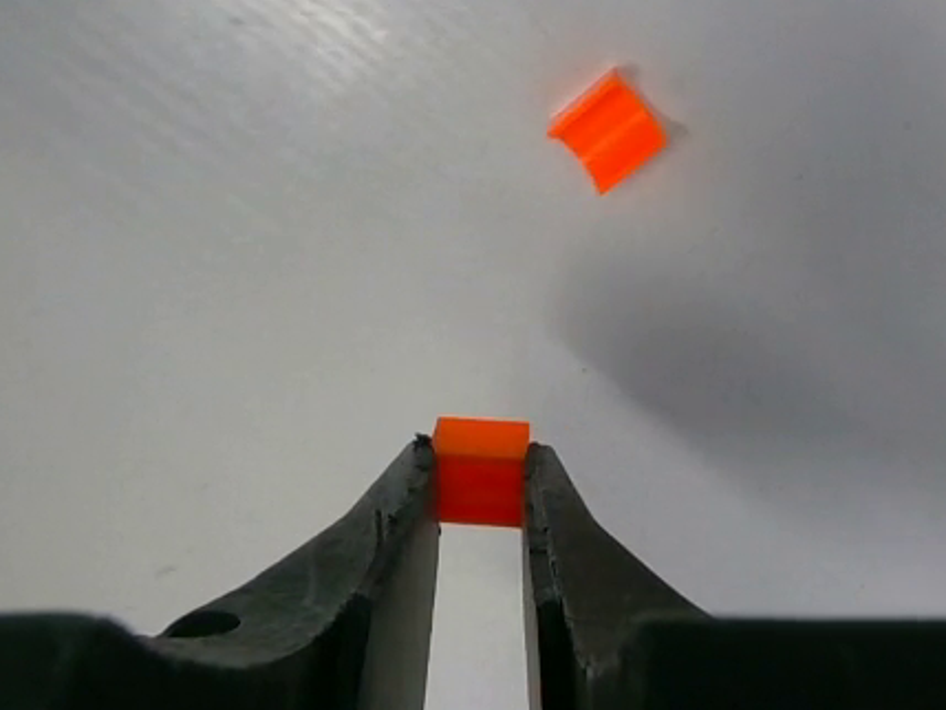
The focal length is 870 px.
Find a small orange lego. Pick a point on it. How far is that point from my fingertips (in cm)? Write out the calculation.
Where the fingertips would meet: at (480, 462), depth ≈ 14.9 cm
Small orange lego: at (614, 133), depth ≈ 16.2 cm
Forward = object depth − fingertip depth = 16.2 − 14.9 = 1.3 cm
Right of the fingertips ≈ 2.4 cm
Down from the fingertips ≈ -6.0 cm
Distance = √(forward² + right² + down²) = √(1.3² + 2.4² + (-6.0)²) = 6.6 cm
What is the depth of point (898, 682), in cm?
3.2
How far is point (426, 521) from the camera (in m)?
0.123
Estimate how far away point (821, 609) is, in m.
0.216
